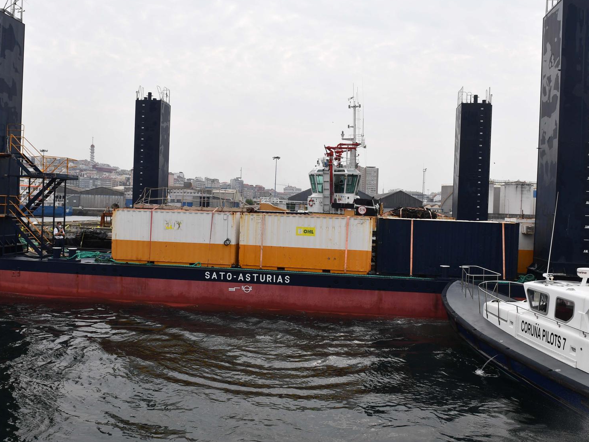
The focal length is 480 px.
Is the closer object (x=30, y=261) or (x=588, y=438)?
(x=588, y=438)

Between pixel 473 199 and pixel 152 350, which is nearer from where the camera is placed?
pixel 152 350

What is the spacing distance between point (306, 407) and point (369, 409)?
1365 mm

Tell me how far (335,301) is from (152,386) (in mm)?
9183

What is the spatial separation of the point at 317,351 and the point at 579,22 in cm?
1428

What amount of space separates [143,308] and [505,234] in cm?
1451

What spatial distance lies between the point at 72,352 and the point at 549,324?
40.6ft

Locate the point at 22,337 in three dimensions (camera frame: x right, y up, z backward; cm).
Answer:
(-822, -354, -1449)

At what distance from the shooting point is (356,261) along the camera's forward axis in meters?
19.2

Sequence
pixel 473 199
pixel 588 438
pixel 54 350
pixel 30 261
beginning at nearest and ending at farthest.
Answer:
1. pixel 588 438
2. pixel 54 350
3. pixel 30 261
4. pixel 473 199

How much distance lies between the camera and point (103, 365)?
12.4 meters

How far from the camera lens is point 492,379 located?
12.3 m

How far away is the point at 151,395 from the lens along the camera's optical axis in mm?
10617

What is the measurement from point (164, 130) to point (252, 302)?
15304 mm

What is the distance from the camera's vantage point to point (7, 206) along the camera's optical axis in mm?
21546

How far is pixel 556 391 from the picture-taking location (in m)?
10.1

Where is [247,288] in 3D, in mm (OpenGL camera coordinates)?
(-1887, -2705, -19298)

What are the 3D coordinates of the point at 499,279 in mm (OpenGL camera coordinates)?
(7973, -2264, -18751)

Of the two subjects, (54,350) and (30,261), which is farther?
(30,261)

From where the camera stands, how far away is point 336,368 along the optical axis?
12.7 m

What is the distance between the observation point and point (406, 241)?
1917 cm

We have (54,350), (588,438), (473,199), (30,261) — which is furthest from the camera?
(473,199)

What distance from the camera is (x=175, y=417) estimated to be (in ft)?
31.8
